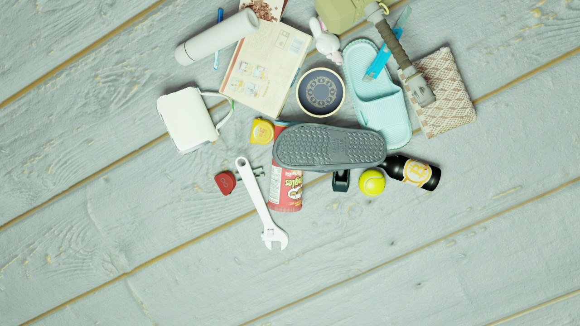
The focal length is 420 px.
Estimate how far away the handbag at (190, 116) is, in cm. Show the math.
Opposite edges: (167, 131), (233, 100)
Real size across the line of sight ≈ 17.9 cm
Apparent size = √((233 - 167)² + (131 - 100)²) = 73 px
Distance = focal length × real size / apparent size = 420 × 17.9 / 73 = 103.0 cm
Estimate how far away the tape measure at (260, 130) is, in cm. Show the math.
Opposite edges: (261, 117), (261, 144)
Real size across the line of sight ≈ 6.8 cm
Apparent size = 144 - 117 = 27 px
Distance = focal length × real size / apparent size = 420 × 6.8 / 27 = 105.8 cm
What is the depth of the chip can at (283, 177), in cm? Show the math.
Opposite edges: (287, 120), (284, 212)
Real size across the line of sight ≈ 22.3 cm
Apparent size = √((287 - 284)² + (212 - 120)²) = 92 px
Distance = focal length × real size / apparent size = 420 × 22.3 / 92 = 101.8 cm
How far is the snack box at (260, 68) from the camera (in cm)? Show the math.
Opposite edges: (284, 23), (248, 107)
Real size across the line of sight ≈ 21.6 cm
Apparent size = √((284 - 248)² + (107 - 23)²) = 91 px
Distance = focal length × real size / apparent size = 420 × 21.6 / 91 = 99.7 cm
